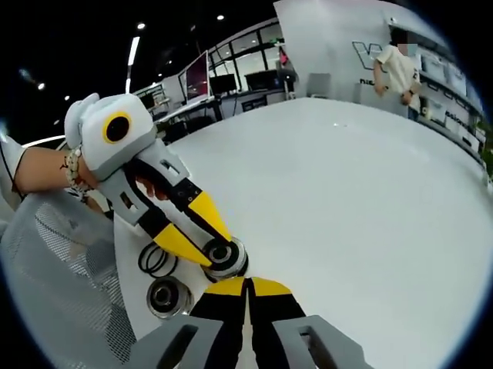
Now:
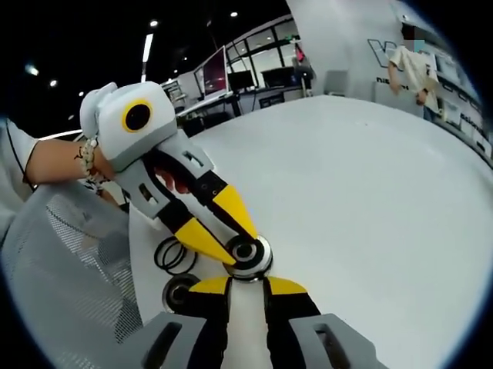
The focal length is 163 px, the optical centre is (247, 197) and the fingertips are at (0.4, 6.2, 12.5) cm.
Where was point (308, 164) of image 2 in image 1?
[285, 168]
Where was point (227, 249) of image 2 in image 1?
[204, 252]
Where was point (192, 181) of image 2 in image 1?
[169, 188]
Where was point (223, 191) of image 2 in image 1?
[198, 197]
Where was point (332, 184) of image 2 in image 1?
[308, 186]
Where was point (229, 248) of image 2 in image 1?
[205, 251]
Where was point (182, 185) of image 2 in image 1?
[161, 192]
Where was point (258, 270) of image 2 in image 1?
[233, 270]
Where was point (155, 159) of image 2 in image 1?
[135, 168]
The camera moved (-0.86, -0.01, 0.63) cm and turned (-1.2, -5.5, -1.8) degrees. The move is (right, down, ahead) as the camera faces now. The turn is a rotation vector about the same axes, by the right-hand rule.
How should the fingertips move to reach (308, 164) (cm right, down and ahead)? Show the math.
Same point in image 1: (285, 168)
Lens distortion: small
Corrected for the turn = (285, 168) rotated by (1.2, 5.5, 1.8) degrees = (303, 165)
Disparity in x = 303 - 308 = -5 px, too small to triangulate
Estimated depth: about 23.6 cm
Right of the camera: about 9.4 cm
Down from the camera: about -5.1 cm
From the fingertips = (right, down, depth) - fingertips = (9.4, -5.1, 23.6) - (0.4, 6.2, 12.5) = (9.0, -11.3, 11.1) cm
Between the fingers? no
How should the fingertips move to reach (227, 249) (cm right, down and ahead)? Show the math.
Same point in image 1: (204, 252)
Lens distortion: small
Corrected for the turn = (204, 252) rotated by (1.2, 5.5, 1.8) degrees = (219, 246)
Disparity in x = 219 - 227 = -8 px, too small to triangulate
Estimated depth: about 13.1 cm
Right of the camera: about -1.7 cm
Down from the camera: about 4.3 cm
From the fingertips = (right, down, depth) - fingertips = (-1.7, 4.3, 13.1) - (0.4, 6.2, 12.5) = (-2.1, -1.9, 0.6) cm
Between the fingers? no
